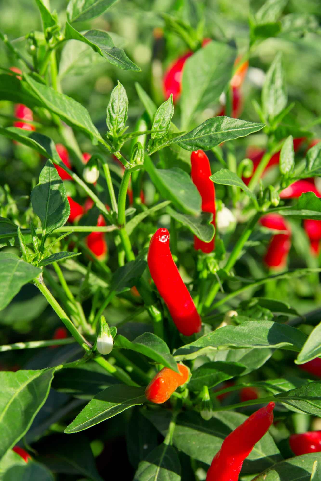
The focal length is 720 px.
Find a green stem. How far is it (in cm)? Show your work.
Location: (234, 255)
Edge pixels: (205, 306), (258, 212)
Apparent size = sqrt((258 - 205)^2 + (306 - 212)^2) = 108 px
Physical size: about 5.3 cm
Distance from the camera = focal length * physical size / apparent size = 720 * 5.3 / 108 = 35.3 cm
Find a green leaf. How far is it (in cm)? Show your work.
Location: (213, 437)
Edge pixels: (140, 411), (281, 457)
Apparent size = sqrt((281 - 140)^2 + (457 - 411)^2) = 148 px
Physical size: about 7.0 cm
Distance from the camera = focal length * physical size / apparent size = 720 * 7.0 / 148 = 34.1 cm
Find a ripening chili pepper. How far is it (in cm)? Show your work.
Location: (172, 284)
Edge pixels: (153, 235), (191, 333)
Apparent size = sqrt((191 - 153)^2 + (333 - 235)^2) = 105 px
Physical size: about 4.7 cm
Distance from the camera = focal length * physical size / apparent size = 720 * 4.7 / 105 = 32.2 cm
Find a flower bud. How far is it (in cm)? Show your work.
Location: (104, 338)
Edge pixels: (102, 315), (105, 355)
Apparent size = sqrt((105 - 102)^2 + (355 - 315)^2) = 40 px
Physical size: about 1.7 cm
Distance from the camera = focal length * physical size / apparent size = 720 * 1.7 / 40 = 30.6 cm
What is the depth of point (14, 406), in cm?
28.5
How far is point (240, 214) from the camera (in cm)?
41.7
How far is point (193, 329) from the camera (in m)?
0.333
